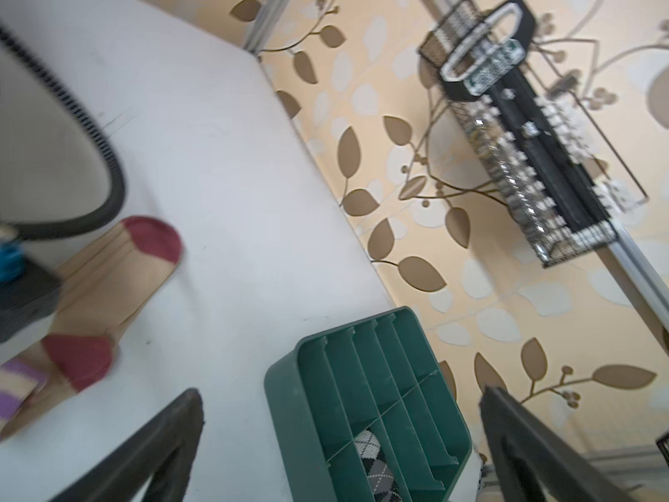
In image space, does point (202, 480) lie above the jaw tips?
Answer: no
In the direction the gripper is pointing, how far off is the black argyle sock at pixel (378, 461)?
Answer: 133 mm
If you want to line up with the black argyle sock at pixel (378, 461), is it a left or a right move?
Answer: right
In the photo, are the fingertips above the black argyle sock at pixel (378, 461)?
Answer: yes
